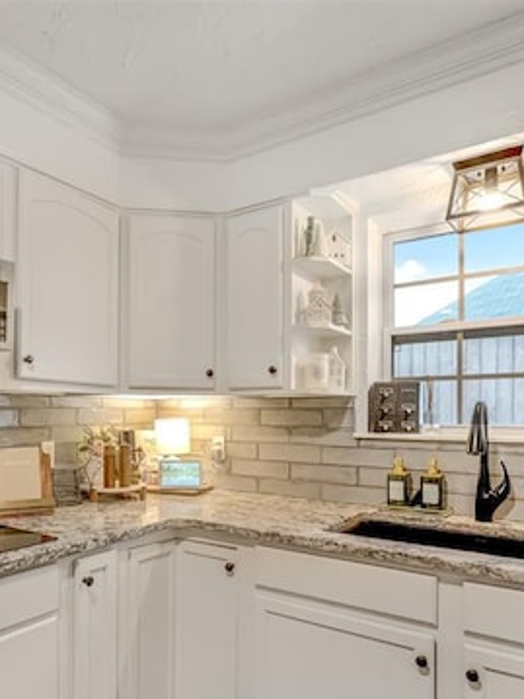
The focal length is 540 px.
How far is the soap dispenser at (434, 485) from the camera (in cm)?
211.5
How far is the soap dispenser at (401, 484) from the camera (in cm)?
219.9
